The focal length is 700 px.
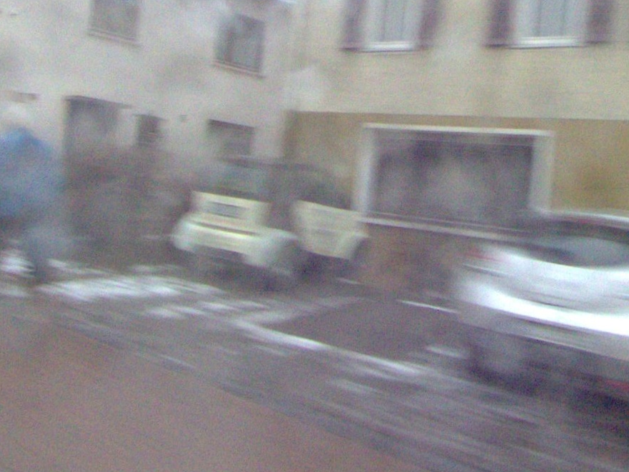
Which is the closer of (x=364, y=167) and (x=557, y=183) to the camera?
(x=557, y=183)

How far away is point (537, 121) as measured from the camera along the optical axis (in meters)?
9.95

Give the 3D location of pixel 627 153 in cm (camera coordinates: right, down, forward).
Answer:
(424, -107, 917)

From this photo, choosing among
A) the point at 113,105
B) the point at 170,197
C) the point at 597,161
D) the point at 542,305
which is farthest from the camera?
the point at 113,105

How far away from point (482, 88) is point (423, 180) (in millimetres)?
1948

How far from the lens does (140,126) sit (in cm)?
1672

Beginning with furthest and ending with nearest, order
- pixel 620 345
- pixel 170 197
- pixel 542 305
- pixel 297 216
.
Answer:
pixel 170 197 > pixel 297 216 > pixel 542 305 > pixel 620 345

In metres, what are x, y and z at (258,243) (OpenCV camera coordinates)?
(-0.66, 0.08, 8.50)

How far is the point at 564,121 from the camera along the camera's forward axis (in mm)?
9705

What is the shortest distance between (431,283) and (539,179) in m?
2.18

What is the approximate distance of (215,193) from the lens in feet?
29.1

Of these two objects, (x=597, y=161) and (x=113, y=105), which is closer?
(x=597, y=161)

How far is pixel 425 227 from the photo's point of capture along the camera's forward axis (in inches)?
427

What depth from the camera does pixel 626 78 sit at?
9.18 m

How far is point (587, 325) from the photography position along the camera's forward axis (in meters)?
4.41

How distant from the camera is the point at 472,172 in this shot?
1123 centimetres

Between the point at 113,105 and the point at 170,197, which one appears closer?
the point at 170,197

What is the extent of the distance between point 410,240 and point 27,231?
6213mm

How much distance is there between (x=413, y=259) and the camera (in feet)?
35.2

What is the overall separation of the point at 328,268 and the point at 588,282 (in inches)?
217

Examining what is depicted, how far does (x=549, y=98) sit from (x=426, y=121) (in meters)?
2.03

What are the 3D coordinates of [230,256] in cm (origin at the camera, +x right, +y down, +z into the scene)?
(-100, 23, 867)

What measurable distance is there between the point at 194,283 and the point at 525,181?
5.28 meters
